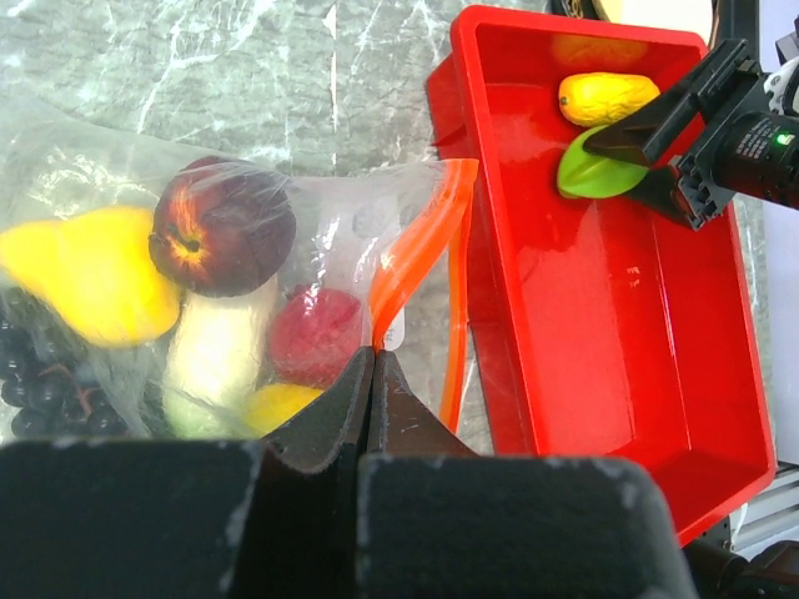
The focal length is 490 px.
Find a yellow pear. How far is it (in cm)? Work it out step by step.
Location: (88, 265)
Edges: (78, 216), (103, 346)
Apparent span = √((103 − 78)² + (346 − 216)²) = 132 px
Physical span ≈ 6.8 cm
Distance from the camera = focal length × physical span ÷ apparent span = 490 × 6.8 ÷ 132 = 25.2 cm
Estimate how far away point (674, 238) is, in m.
0.502
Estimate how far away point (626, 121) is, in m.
0.398
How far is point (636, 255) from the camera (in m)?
0.506
